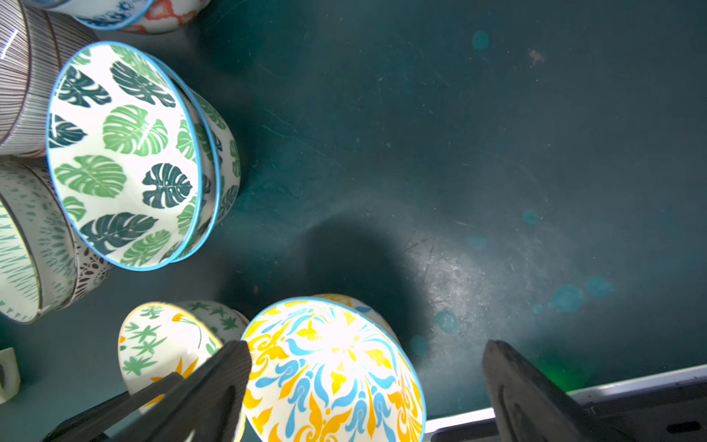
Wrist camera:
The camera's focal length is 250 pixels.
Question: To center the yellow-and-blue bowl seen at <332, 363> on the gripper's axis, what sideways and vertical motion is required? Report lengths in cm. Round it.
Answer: Aligning the claw with the yellow-and-blue bowl seen at <332, 363> in the gripper's own frame takes 2 centimetres left and 9 centimetres down.

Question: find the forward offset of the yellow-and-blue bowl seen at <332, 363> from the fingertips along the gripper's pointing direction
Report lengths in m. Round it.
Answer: 0.06 metres from the fingertips.

